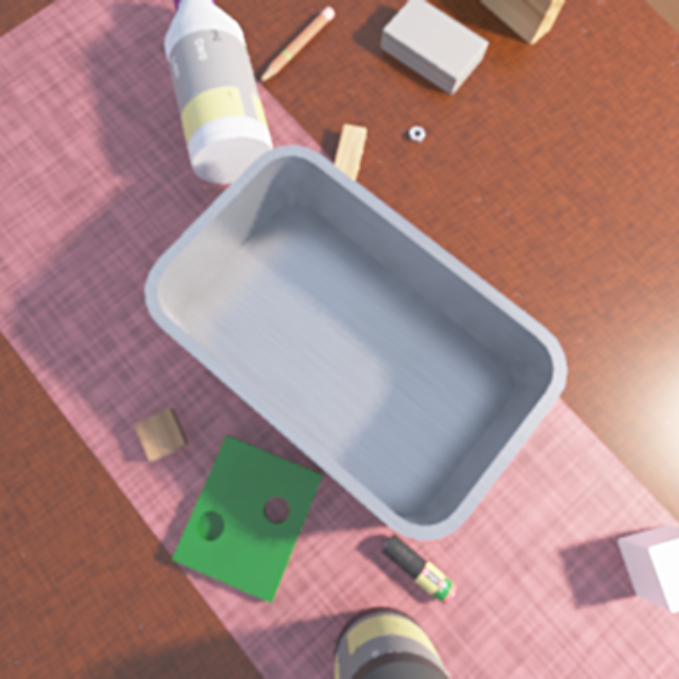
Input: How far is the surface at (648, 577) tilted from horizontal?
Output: 90°.
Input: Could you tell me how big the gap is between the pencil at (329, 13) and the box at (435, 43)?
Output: 1.8 inches.
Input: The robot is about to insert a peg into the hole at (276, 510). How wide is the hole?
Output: 0.7 inches.
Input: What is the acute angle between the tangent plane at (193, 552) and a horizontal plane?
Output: 0°.
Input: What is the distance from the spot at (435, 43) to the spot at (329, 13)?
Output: 3.5 inches.
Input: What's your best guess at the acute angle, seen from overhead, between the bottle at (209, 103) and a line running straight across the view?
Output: 75°.
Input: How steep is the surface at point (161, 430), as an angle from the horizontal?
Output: 0°.
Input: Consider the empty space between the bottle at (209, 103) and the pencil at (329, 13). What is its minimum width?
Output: 0.5 inches.
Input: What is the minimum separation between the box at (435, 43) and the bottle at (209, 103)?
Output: 4.2 inches.
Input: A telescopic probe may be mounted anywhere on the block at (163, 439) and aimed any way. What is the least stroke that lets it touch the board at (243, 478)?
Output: 0.9 inches.
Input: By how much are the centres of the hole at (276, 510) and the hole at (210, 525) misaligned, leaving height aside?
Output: 1.7 inches.
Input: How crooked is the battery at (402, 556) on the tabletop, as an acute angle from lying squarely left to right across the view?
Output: 39°.
